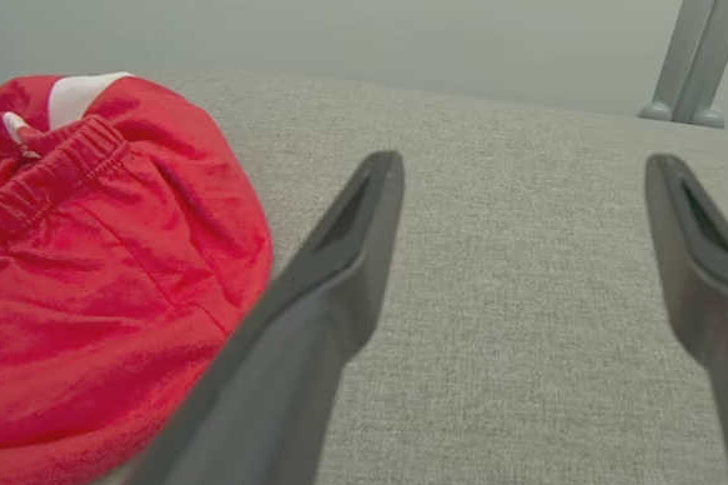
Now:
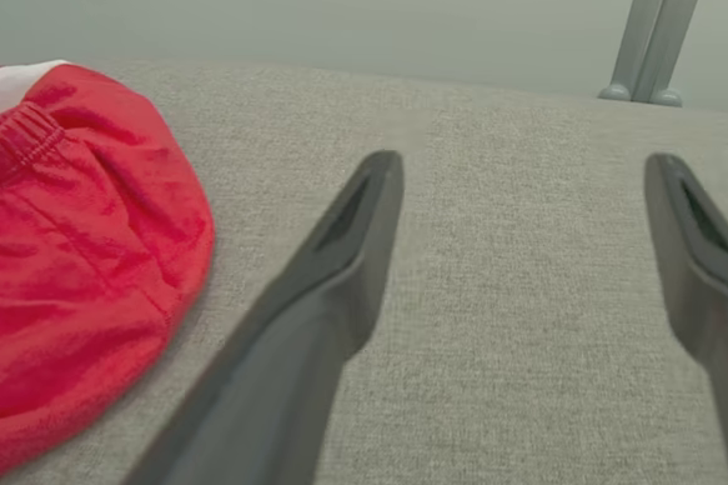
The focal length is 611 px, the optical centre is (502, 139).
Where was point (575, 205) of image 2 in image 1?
[630, 231]
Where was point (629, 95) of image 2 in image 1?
[671, 115]
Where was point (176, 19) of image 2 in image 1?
[224, 28]
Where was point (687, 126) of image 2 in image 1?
out of view
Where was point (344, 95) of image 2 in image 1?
[394, 111]
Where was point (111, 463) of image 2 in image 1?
out of view
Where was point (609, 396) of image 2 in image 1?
[673, 436]
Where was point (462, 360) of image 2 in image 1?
[521, 392]
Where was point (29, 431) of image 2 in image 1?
[93, 452]
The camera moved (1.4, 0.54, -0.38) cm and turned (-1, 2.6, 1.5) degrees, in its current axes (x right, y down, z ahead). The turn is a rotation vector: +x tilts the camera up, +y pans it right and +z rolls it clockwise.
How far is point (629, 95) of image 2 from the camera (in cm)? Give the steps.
Same point in image 1: (671, 115)
Lens distortion: small
With the camera's turn undone = (671, 115) rotated by (1, -2.6, -1.5) degrees = (641, 101)
Parallax in x = 641 − 629 = 12 px
Pixels from centre = 641 − 502 = 139 px
Depth = (focal length × move right − pixels from centre × move ahead) ÷ parallax = (611 × 1.4 − 139 × (-0.38)) ÷ 12 = (855.4 − (-52.82)) ÷ 12 = 908.22 ÷ 12 = 75.7 cm
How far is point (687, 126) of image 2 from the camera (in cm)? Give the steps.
Same point in image 1: out of view, so can't triangulate
Estimated depth ≈ 40.9 cm
